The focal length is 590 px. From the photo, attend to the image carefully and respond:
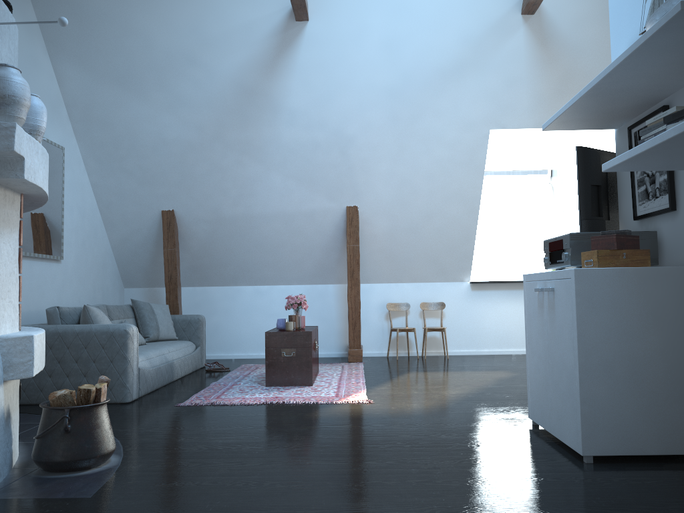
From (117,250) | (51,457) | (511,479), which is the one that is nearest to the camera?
(511,479)

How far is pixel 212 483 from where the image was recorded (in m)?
2.60

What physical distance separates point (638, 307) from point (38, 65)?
225 inches

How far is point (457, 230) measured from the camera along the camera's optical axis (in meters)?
7.28

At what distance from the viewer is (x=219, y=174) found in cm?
683

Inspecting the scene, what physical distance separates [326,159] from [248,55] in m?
1.41

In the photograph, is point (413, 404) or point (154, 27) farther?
point (154, 27)

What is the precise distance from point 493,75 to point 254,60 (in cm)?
247

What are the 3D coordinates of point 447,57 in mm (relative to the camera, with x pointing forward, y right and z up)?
(6004, 1066, 2014)

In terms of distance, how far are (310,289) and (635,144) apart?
4.97 metres

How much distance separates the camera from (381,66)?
6.06 metres

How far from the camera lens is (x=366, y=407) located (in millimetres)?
4286

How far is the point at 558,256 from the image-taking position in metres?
3.42

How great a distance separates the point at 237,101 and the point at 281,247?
1.95 m

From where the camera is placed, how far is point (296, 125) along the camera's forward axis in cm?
646

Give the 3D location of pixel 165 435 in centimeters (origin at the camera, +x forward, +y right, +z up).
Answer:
(351, -104, -106)

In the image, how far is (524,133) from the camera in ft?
21.8

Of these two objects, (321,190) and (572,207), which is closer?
(321,190)

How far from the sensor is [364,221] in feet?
23.6

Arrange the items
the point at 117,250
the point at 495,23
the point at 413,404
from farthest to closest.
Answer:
the point at 117,250 > the point at 495,23 > the point at 413,404

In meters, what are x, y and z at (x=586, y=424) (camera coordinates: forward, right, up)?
(2.80, 1.15, -0.79)

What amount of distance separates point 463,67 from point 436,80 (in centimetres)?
30

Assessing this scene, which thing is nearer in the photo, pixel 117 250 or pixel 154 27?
pixel 154 27
